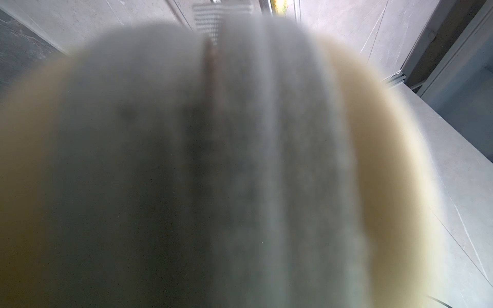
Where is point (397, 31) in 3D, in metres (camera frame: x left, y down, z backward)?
(-0.528, -0.376, -0.598)

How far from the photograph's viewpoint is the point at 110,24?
0.328 m

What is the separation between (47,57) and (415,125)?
112.7 centimetres

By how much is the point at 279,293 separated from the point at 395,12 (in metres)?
0.789

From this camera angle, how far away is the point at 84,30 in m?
0.321

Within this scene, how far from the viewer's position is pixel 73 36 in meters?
0.322

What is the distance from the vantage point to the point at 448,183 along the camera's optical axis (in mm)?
613

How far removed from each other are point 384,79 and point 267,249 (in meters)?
1.040

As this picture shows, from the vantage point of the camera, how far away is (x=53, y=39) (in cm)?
31.3

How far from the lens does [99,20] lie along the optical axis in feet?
1.045

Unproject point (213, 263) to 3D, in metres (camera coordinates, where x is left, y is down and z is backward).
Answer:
(0.009, 0.031, -0.049)

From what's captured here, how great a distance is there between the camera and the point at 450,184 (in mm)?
611

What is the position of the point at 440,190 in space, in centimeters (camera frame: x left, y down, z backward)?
(-69.5, 14.4, -61.4)

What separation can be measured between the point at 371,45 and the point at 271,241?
0.794m

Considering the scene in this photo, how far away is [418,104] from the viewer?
0.739 m

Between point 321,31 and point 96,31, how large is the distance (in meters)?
0.542

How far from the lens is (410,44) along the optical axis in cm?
67.5
